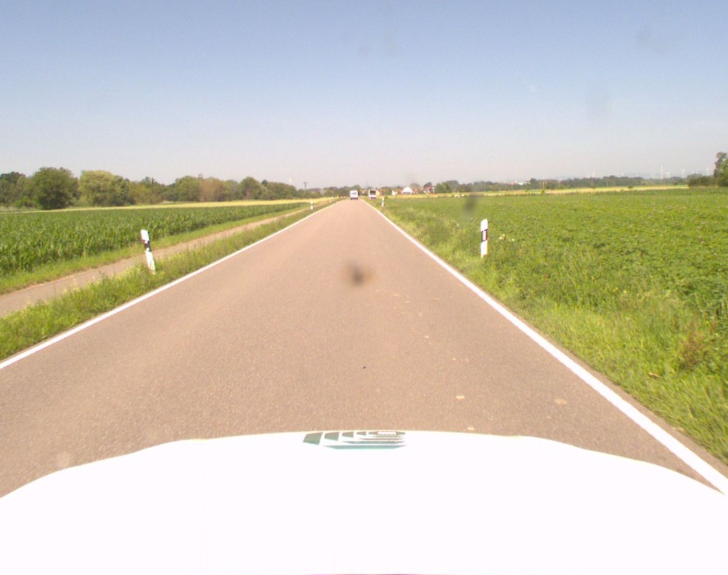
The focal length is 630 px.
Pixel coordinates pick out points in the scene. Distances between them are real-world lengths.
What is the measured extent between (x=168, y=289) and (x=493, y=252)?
626 centimetres

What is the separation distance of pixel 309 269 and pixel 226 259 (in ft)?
14.5

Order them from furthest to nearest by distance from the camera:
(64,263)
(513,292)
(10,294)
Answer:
1. (64,263)
2. (10,294)
3. (513,292)

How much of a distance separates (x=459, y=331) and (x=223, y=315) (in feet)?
10.4

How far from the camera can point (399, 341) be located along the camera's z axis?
6724mm

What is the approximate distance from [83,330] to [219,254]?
976 cm

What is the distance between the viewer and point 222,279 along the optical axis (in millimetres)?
12368

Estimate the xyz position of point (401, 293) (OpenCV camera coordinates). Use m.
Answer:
(0.56, 0.06, 9.76)

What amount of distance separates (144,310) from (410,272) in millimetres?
5153

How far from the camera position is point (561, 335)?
6.90 m

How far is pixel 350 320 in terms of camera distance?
7.65 m

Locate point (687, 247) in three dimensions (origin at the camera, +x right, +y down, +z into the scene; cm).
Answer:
(751, -98, 1486)

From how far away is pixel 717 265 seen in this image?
35.9ft

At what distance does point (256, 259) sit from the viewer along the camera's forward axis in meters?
16.1

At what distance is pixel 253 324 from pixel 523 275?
14.0ft

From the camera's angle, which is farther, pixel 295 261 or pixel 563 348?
pixel 295 261

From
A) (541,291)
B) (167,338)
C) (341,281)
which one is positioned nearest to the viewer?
(167,338)

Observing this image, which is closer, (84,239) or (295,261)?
(295,261)

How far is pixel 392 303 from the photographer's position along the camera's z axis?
29.2 feet

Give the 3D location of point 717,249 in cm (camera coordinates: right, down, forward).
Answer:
(757, -85, 1372)

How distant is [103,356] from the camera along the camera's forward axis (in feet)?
21.3

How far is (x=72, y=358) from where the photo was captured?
6.55 meters

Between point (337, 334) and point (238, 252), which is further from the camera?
point (238, 252)
